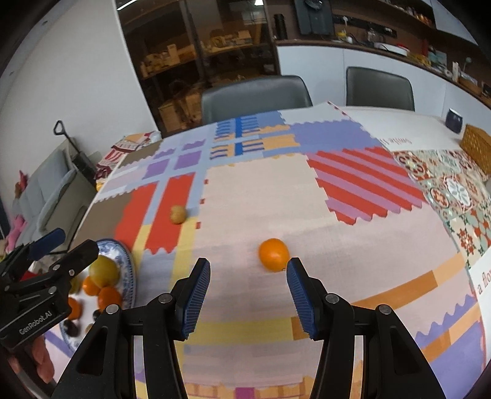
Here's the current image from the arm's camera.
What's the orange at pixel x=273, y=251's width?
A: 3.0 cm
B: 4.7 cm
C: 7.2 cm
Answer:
A
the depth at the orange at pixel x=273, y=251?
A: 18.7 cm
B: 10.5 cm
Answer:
A
